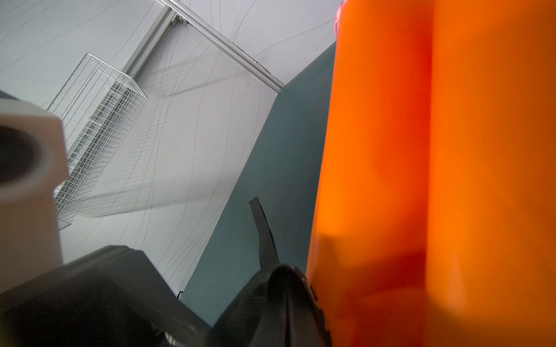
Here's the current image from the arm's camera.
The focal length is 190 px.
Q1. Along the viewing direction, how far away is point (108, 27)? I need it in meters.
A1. 0.517 meters.

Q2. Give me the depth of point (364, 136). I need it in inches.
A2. 3.2 inches.

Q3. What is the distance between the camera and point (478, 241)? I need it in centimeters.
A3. 5.2 centimeters.

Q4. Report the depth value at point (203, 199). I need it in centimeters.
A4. 63.7 centimeters.

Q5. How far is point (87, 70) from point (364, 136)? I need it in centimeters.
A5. 68.6 centimeters.

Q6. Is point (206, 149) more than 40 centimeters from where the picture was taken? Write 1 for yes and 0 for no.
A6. 1

